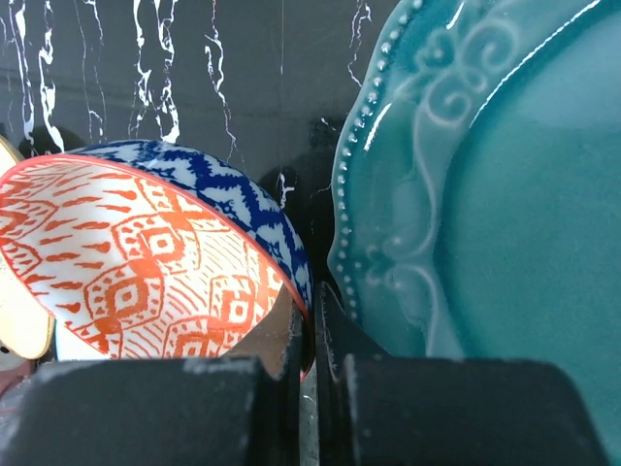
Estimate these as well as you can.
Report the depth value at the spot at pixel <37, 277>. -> ~142 mm
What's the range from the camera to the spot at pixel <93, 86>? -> ~240 mm
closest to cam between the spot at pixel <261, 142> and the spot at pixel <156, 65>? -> The spot at pixel <261, 142>
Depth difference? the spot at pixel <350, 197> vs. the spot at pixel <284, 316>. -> ~22 mm
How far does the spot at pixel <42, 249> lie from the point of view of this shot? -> ~139 mm
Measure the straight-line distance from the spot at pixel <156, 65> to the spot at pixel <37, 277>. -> ~125 mm
